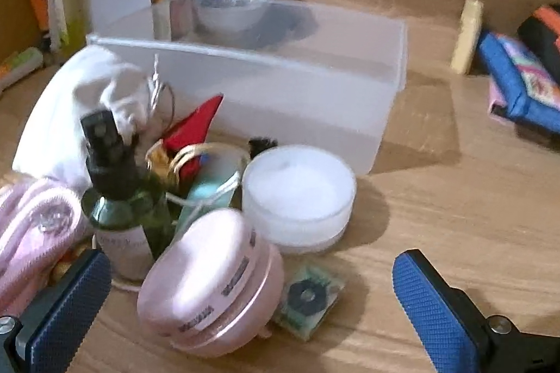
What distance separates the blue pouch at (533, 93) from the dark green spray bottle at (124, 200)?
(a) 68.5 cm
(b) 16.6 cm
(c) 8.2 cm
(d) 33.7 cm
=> d
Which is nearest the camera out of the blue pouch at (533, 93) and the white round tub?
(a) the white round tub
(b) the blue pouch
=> a
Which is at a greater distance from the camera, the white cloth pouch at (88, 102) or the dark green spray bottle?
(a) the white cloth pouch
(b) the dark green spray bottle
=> a
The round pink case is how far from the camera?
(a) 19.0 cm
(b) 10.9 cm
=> b
